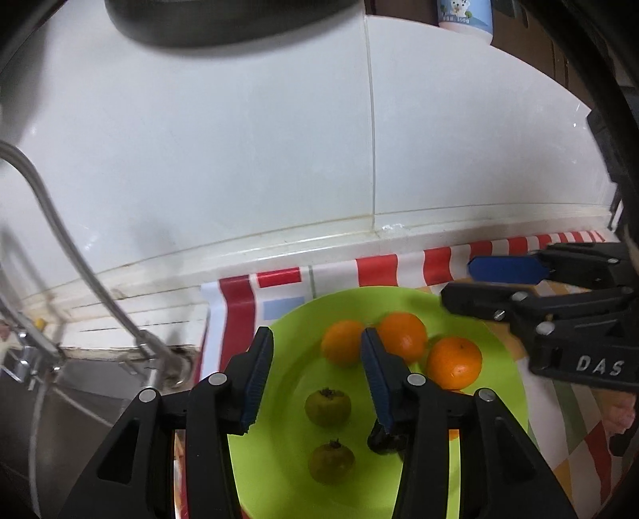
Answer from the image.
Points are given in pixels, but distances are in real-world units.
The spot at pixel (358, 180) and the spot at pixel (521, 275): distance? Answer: Roughly 14.9 cm.
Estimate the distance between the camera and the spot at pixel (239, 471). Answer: Roughly 10.9 cm.
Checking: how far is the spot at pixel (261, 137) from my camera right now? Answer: Roughly 16.3 cm.
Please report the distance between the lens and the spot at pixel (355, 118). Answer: Roughly 16.1 cm.
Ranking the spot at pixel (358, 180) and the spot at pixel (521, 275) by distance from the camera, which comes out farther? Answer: The spot at pixel (358, 180).
